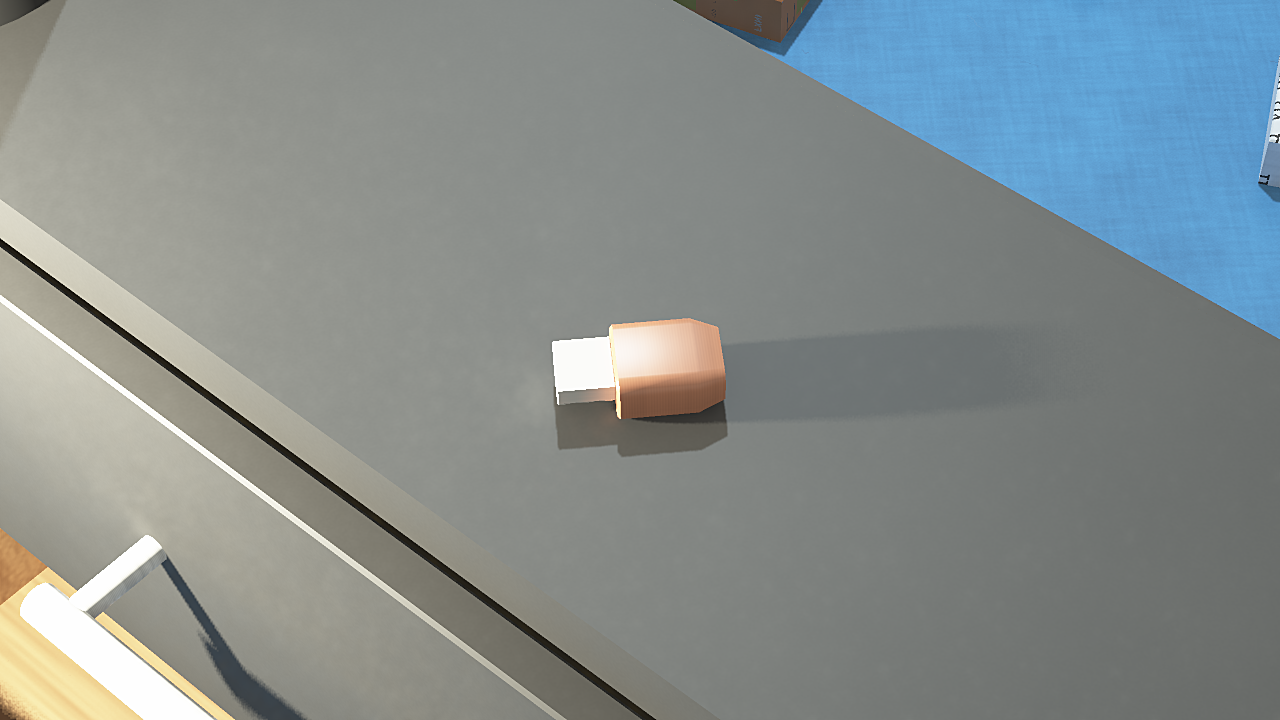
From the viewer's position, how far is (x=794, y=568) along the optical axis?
485 mm

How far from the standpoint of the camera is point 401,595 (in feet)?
1.661

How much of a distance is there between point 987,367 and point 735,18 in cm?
57.3

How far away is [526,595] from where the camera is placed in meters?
0.490

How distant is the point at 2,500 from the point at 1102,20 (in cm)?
59.8

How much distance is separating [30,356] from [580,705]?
17.6cm

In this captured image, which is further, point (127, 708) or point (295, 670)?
point (127, 708)

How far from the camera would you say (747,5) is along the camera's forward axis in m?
1.060

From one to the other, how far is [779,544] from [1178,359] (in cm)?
10.2

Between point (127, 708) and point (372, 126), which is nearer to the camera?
point (372, 126)

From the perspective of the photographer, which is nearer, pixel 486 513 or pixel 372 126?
pixel 486 513

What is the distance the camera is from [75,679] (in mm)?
830

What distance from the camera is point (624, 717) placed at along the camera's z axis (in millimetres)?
486

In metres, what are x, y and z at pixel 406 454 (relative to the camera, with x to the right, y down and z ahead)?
(-0.050, 0.020, 0.506)

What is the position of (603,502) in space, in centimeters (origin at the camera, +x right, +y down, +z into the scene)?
(-0.8, 3.0, 49.7)

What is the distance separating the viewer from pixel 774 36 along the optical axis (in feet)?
3.498

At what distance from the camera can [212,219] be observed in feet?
1.812
